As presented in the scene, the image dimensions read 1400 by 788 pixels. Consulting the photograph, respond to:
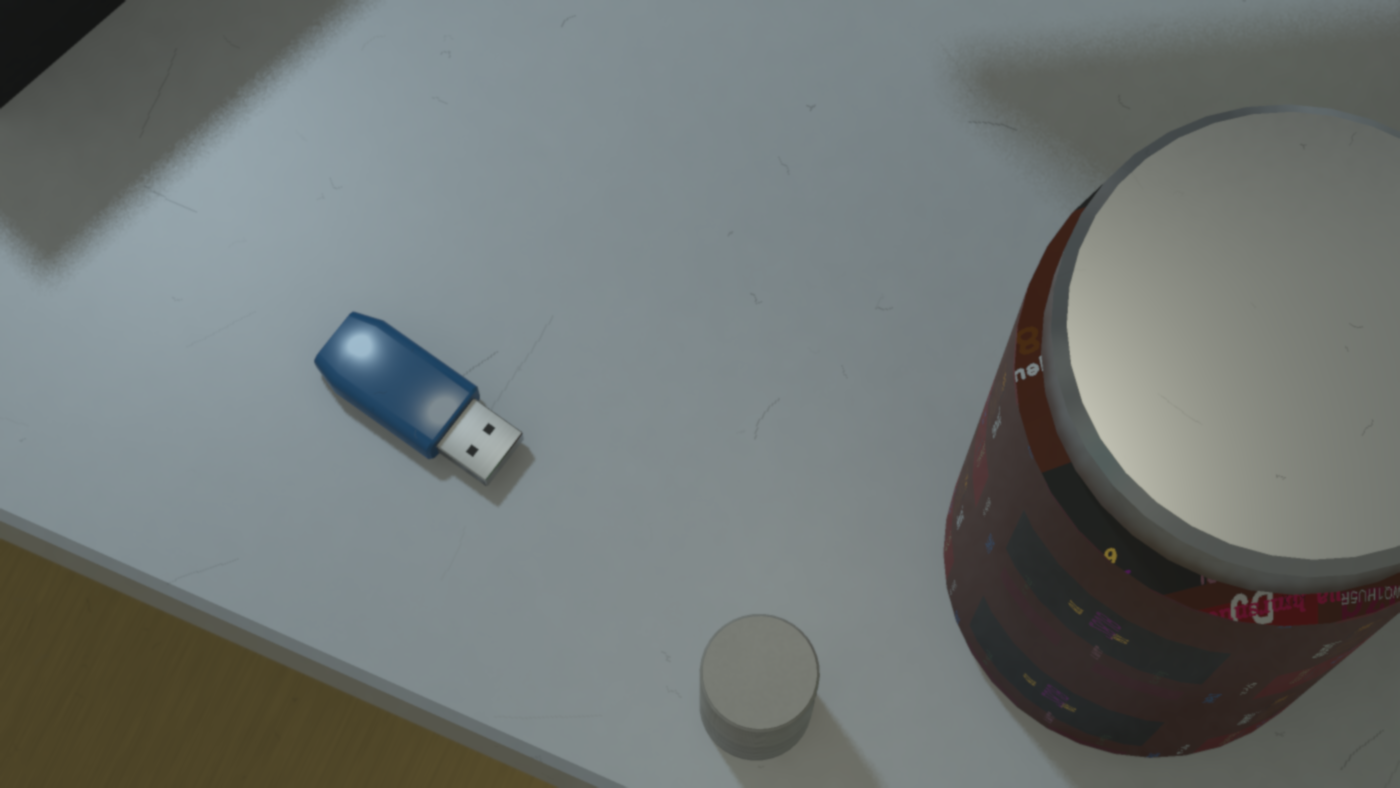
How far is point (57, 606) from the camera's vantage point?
138.4 cm

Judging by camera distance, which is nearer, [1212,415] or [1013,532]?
[1212,415]

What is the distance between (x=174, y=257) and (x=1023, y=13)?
0.583ft

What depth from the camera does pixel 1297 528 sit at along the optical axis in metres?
0.367

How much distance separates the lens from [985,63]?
0.543 m

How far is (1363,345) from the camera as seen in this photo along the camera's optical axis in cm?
37.5

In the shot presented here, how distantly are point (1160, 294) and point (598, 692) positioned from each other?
168mm

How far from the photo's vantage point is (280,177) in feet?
1.757

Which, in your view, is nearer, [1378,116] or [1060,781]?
[1060,781]

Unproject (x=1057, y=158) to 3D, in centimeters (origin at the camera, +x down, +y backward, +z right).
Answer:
(-4.7, -53.7, 7.2)

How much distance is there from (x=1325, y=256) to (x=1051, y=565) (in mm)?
66

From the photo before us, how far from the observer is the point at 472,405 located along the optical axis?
1.689 ft

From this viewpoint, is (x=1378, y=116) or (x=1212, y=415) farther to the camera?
(x=1378, y=116)

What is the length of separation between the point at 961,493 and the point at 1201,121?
0.109 m

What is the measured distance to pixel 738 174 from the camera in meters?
0.536

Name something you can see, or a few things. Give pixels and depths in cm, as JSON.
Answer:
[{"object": "jar", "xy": [1194, 439], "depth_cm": 37.1}]

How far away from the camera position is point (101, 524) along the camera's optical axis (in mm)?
515

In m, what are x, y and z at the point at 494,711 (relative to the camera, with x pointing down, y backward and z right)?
(0.060, -0.504, -0.039)
